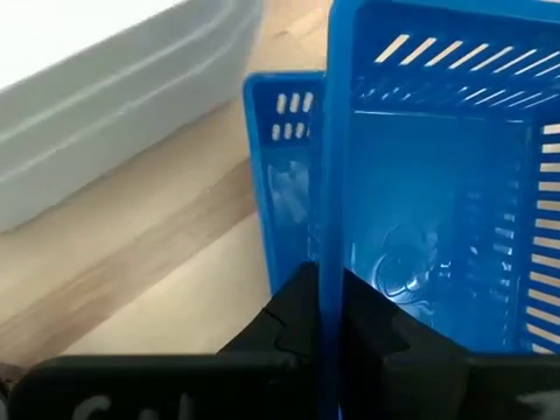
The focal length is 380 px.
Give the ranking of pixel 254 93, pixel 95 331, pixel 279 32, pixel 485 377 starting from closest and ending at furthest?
pixel 485 377, pixel 254 93, pixel 95 331, pixel 279 32

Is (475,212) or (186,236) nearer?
(475,212)

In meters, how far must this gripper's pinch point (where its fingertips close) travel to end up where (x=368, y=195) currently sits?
0.049

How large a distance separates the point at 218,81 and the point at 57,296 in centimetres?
14.0

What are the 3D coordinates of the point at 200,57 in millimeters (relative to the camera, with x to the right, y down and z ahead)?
(-35, -67, 166)

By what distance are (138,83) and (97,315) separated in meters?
0.120

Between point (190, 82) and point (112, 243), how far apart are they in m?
0.096

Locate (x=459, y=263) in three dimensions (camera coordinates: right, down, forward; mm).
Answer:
(74, 22, 155)

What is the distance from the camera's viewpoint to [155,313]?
0.199 m

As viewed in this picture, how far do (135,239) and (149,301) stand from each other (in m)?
0.034

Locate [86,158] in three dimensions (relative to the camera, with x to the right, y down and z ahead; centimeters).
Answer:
(-9.1, -2.5, 17.9)

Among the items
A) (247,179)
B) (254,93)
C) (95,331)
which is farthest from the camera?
(247,179)

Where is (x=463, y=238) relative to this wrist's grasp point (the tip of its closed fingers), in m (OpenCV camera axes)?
(0.065, -0.009, 0.046)

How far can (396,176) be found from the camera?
147 mm

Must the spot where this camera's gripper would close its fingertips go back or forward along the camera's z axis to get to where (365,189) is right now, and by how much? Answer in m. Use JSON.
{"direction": "forward", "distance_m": 0.034}

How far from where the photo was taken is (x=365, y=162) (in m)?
0.143

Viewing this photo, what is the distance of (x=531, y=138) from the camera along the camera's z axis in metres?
0.159

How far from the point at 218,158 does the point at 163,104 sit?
52 mm

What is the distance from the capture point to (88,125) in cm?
15.6

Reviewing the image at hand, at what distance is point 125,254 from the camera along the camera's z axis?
0.670 feet

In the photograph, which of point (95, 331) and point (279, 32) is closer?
point (95, 331)

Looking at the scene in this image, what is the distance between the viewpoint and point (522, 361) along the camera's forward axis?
3.5 centimetres

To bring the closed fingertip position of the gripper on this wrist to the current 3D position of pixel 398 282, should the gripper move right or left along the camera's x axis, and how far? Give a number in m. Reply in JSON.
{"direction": "right", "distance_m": 0.036}

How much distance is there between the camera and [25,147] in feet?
0.467

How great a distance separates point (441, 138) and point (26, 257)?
20.9 centimetres

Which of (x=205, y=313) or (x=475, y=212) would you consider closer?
(x=475, y=212)

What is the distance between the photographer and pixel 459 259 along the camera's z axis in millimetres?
155
